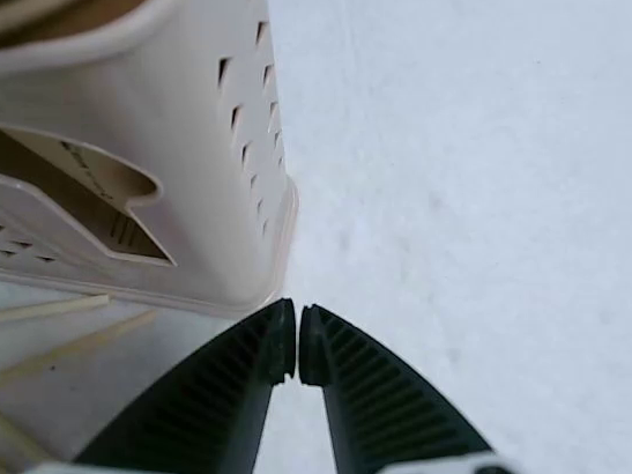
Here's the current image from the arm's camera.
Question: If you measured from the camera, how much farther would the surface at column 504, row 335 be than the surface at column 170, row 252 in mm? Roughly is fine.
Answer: ~56 millimetres

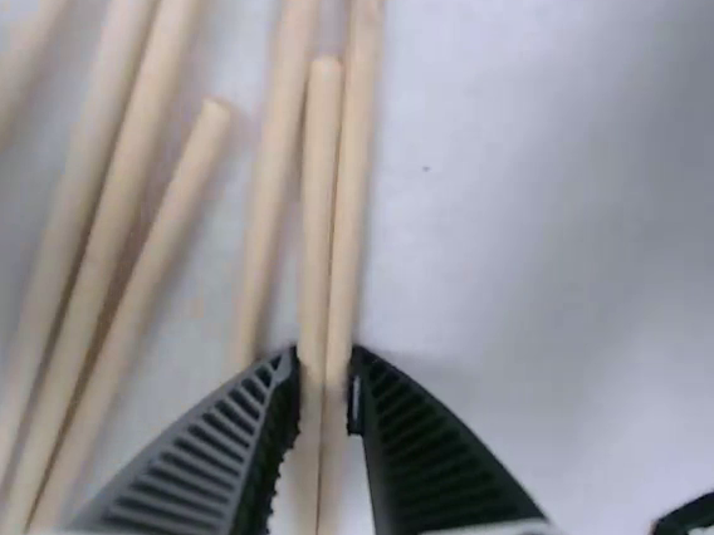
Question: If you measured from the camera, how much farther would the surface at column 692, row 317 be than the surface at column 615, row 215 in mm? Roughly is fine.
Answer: ~20 millimetres

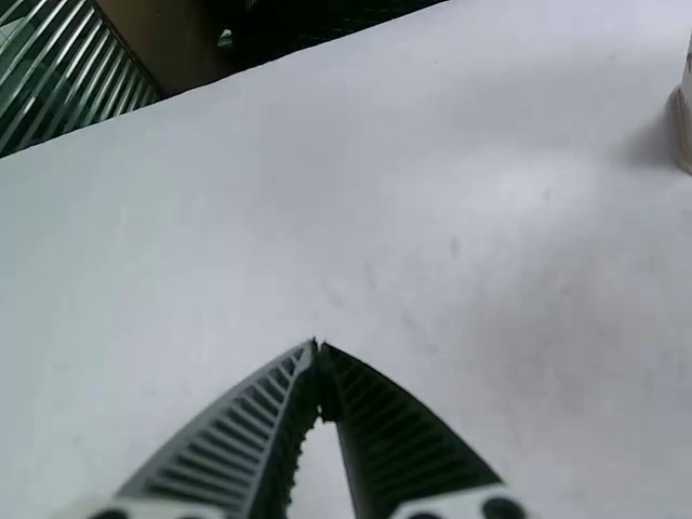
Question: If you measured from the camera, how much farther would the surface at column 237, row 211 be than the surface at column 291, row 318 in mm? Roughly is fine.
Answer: ~61 millimetres

